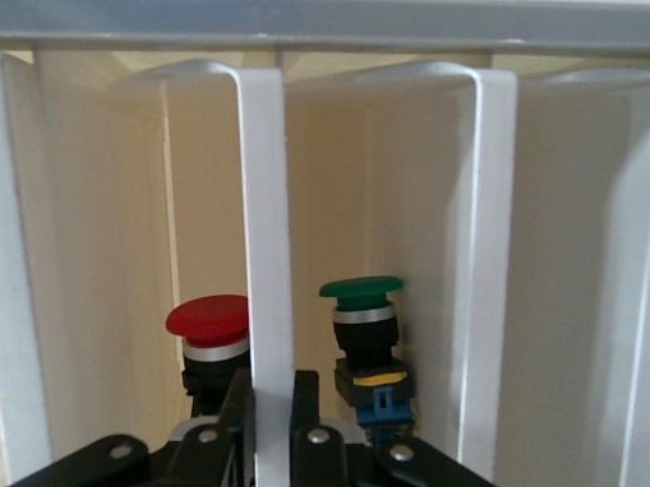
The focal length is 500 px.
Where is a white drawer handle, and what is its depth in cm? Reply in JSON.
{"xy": [263, 290], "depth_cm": 13.8}
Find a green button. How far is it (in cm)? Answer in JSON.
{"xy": [365, 344], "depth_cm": 22.6}
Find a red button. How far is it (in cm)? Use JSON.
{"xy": [210, 344], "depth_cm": 20.5}
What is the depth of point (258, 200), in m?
0.133
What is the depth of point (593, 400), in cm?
19.4
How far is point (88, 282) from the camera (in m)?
0.171
